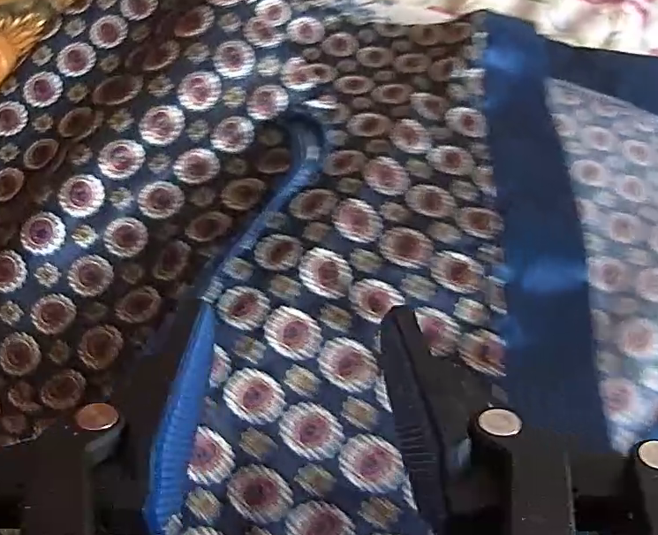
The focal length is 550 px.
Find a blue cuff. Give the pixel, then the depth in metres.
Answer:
(302,142), 0.199 metres

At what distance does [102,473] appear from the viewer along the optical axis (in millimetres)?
70

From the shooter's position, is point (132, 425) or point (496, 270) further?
point (496, 270)

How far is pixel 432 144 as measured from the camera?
20.0 centimetres

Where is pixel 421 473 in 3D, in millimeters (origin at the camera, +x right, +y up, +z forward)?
(15, -33, 82)

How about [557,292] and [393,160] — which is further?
[393,160]

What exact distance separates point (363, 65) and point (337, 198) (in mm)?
75

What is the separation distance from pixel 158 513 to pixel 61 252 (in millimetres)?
129

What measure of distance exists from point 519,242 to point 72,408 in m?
0.15

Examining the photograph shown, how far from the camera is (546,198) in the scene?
18.8 cm

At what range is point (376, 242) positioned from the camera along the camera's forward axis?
0.18 m

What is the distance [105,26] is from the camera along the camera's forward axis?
202 mm

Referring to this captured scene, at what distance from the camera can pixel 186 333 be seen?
3.94 inches

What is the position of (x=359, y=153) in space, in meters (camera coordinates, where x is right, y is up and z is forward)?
(0.011, 0.042, 0.199)

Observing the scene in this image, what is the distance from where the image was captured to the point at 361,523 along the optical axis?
0.422 feet

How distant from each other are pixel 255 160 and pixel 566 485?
16.1 centimetres

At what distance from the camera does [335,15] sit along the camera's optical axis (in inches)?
9.78

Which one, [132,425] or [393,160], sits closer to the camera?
[132,425]
